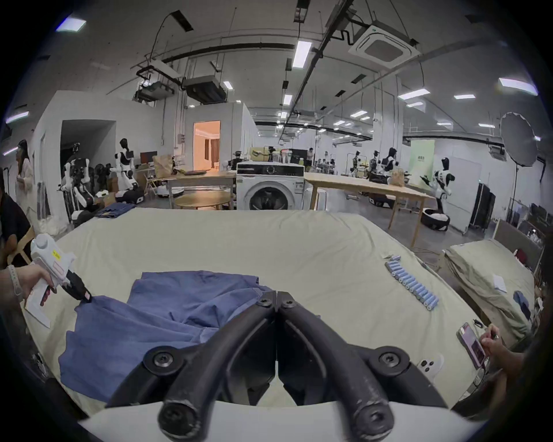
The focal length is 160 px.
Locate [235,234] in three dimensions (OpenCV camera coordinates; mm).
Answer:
(-176, 57, 694)

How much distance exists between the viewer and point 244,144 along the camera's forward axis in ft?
20.361

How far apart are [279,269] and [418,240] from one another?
2.644 meters

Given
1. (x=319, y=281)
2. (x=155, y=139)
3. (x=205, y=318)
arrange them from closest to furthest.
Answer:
(x=205, y=318) → (x=319, y=281) → (x=155, y=139)

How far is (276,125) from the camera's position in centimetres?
702.8

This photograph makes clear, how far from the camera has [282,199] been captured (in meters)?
1.462

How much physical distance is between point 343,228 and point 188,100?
721.1 cm

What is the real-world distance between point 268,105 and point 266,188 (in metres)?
8.109

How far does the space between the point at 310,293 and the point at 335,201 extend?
13.077 feet

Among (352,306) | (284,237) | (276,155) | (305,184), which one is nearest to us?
(352,306)

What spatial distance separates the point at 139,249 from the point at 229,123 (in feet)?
20.300

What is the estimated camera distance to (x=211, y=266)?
47.7 cm

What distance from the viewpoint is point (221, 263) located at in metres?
0.494

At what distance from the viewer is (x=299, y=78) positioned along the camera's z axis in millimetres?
5809

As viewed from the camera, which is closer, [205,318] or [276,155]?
[205,318]

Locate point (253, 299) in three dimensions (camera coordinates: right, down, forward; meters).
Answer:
(-0.054, 0.183, 0.350)

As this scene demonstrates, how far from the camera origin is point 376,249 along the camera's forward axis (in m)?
0.610

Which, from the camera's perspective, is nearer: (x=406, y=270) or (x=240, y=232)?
(x=406, y=270)

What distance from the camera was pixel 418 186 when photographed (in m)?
3.200

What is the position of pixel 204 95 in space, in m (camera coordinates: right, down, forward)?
(-2.384, -4.161, 4.019)

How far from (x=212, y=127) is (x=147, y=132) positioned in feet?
8.451

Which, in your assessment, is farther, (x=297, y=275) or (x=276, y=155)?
(x=276, y=155)

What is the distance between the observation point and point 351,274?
470 millimetres
